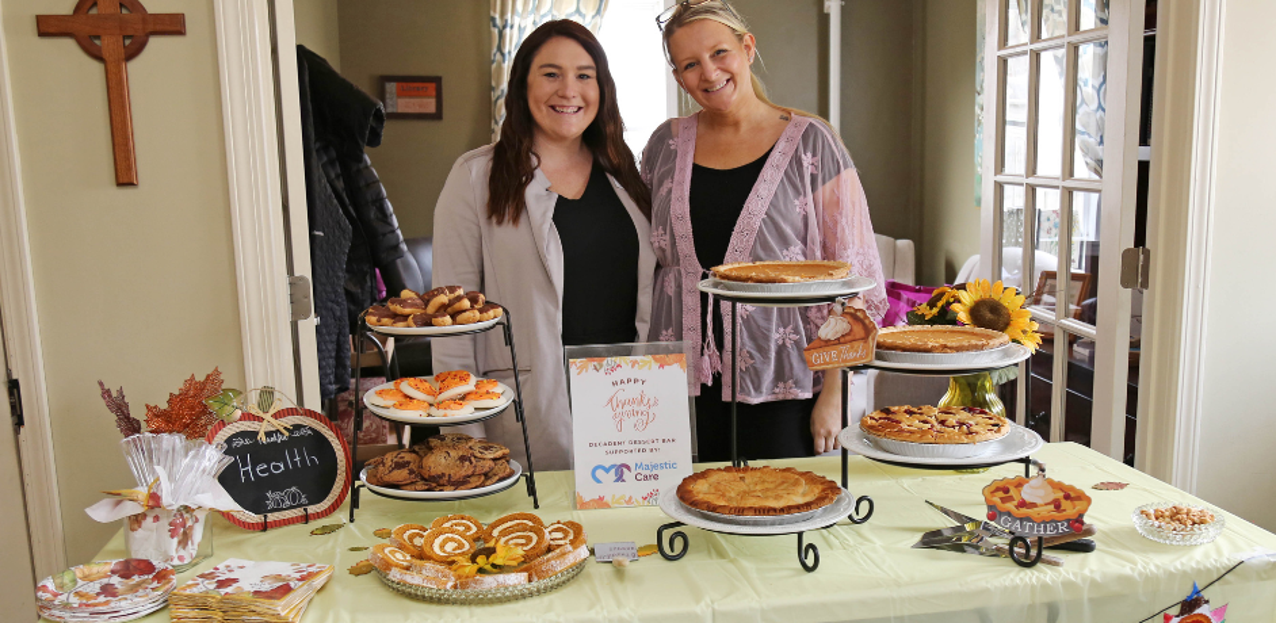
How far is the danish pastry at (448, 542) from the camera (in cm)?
127.8
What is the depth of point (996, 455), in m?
1.400
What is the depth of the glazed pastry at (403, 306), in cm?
150.6
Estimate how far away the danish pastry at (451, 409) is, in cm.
144.2
